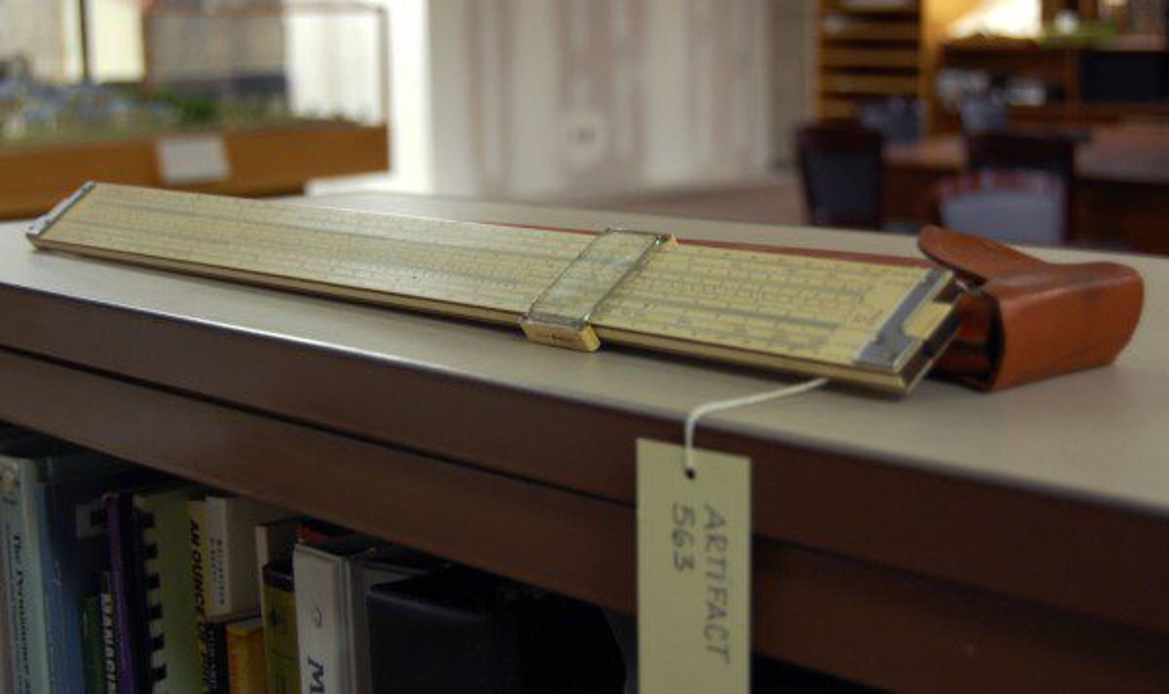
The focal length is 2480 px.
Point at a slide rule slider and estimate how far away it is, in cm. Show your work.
Location: (589, 287)
Endpoints: (534, 342), (643, 232)
Span in the image = √((643 - 534)² + (342 - 232)²) = 155 px
Actual span ≈ 5.0 cm
Depth = focal length · actual span / span in the image = 2480 · 5.0 / 155 = 80.0 cm
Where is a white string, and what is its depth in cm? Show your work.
Location: (739, 404)
Endpoints: (686, 435), (827, 379)
Span in the image = √((827 - 686)² + (435 - 379)²) = 152 px
Actual span ≈ 4.2 cm
Depth = focal length · actual span / span in the image = 2480 · 4.2 / 152 = 68.5 cm
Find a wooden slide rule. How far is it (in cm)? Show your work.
Location: (544, 277)
Endpoints: (37, 223), (949, 332)
Span in the image = √((949 - 37)² + (332 - 223)²) = 918 px
Actual span ≈ 29.7 cm
Depth = focal length · actual span / span in the image = 2480 · 29.7 / 918 = 80.2 cm
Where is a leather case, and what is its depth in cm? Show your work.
Location: (1031, 312)
Endpoints: (959, 303), (1134, 326)
Span in the image = √((1134 - 959)² + (326 - 303)²) = 177 px
Actual span ≈ 5.2 cm
Depth = focal length · actual span / span in the image = 2480 · 5.2 / 177 = 72.9 cm
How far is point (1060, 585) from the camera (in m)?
0.634
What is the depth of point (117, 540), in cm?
96.9
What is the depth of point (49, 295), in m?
0.930
